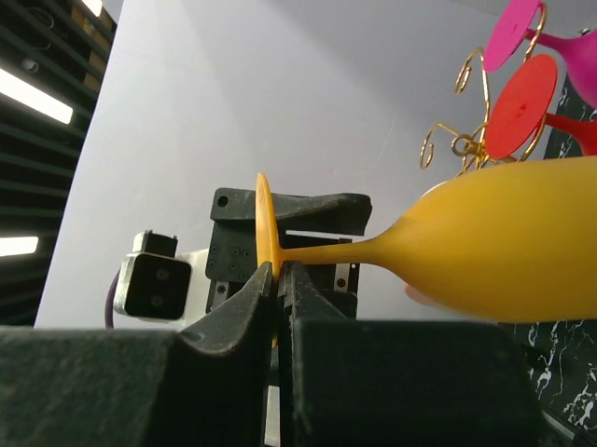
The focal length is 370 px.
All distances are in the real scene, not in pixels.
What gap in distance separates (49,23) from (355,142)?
225.1 cm

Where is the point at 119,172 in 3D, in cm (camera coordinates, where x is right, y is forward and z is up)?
(-37.6, 76.4, 11.4)

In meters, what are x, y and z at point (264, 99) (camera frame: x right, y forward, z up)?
(-0.073, 0.770, 0.269)

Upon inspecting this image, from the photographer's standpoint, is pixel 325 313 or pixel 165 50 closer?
pixel 325 313

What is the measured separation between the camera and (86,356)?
3.1 cm

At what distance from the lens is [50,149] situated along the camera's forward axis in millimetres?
2317

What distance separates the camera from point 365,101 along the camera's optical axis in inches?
30.60

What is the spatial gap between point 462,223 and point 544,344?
2.032 ft

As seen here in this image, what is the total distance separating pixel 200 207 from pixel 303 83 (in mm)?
341

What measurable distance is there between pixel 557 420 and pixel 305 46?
0.839m

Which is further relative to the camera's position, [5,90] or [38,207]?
[38,207]

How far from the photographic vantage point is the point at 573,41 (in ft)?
1.030

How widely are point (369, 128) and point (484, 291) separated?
674 millimetres

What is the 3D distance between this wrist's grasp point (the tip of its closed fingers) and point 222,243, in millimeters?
107

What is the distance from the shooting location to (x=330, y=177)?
781 mm

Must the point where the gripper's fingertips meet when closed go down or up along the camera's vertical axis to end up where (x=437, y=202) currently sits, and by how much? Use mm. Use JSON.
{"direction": "up", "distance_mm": 28}

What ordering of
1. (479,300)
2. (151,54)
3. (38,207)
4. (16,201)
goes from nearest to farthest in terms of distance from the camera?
1. (479,300)
2. (151,54)
3. (16,201)
4. (38,207)

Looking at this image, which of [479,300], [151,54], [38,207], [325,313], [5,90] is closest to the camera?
[325,313]

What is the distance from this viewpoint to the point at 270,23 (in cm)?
76.3

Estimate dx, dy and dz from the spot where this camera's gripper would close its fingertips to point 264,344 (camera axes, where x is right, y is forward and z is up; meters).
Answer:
(-0.002, -0.046, -0.016)

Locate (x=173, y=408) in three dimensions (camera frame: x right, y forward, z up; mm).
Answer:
(-13, 36, -18)

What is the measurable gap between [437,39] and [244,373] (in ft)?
2.905

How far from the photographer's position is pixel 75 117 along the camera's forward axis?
8.081 feet

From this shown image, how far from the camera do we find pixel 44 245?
2.458 metres

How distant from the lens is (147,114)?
0.762 m

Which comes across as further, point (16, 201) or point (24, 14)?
point (16, 201)

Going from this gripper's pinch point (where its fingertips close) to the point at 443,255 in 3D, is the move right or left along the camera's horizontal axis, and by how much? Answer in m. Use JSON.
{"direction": "right", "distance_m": 0.069}
